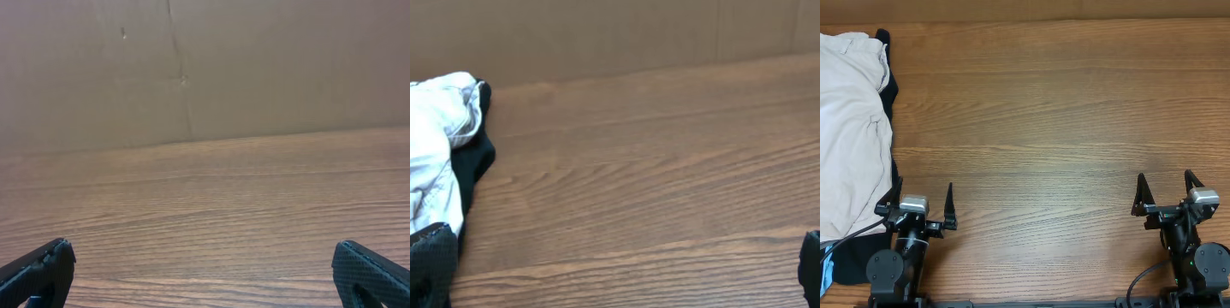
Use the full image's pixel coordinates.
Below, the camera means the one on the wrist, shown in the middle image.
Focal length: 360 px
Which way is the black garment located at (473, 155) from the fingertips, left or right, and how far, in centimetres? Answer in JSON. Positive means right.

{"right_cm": -17.3}

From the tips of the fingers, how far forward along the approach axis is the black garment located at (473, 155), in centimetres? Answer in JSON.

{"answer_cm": 26.6}

